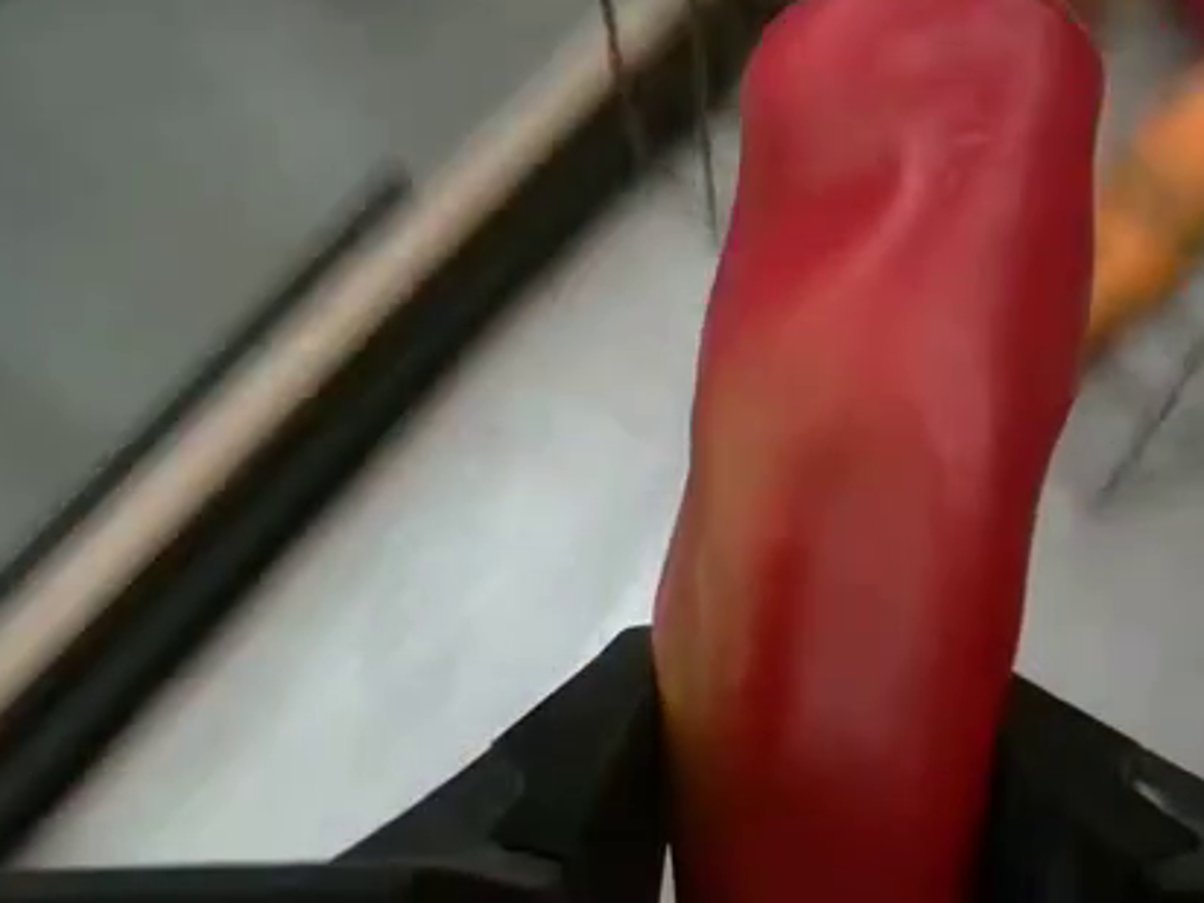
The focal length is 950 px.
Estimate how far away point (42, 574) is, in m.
0.225
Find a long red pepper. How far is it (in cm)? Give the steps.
Location: (869, 477)
Endpoints: (687, 473), (1030, 530)
Apparent span = sqrt((1030 - 687)^2 + (530 - 473)^2) = 348 px
Actual span: about 2.9 cm
Depth = focal length * actual span / apparent span = 950 * 2.9 / 348 = 7.9 cm
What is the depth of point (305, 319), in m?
0.241
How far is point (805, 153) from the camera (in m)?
0.081
